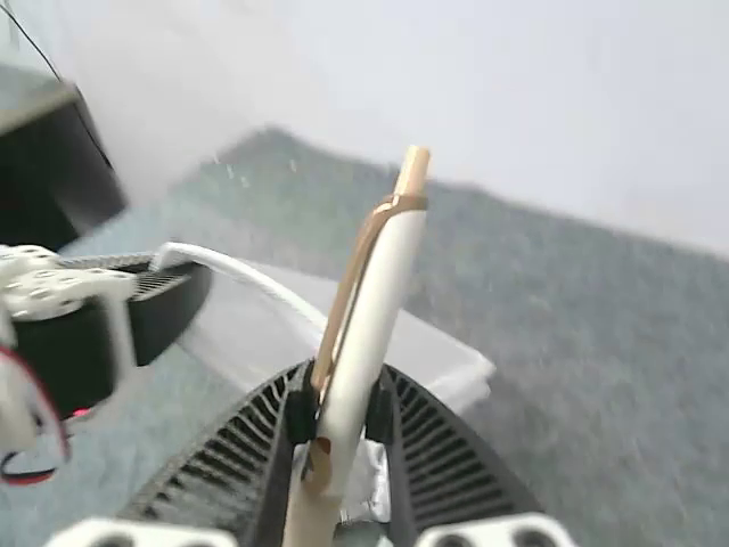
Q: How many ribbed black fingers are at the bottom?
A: Two fingers
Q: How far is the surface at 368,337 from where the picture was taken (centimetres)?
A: 12.3
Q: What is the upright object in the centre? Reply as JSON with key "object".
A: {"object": "white and tan pen"}
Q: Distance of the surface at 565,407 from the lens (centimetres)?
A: 41.0
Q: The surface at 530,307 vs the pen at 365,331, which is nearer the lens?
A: pen at 365,331
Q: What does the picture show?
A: A gripper with black ribbed fingers holds a white pen with a tan clip above a grey surface, with a whitish box behind it and part of another robotic device at the left.
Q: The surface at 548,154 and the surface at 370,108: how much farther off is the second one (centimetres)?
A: 12.2
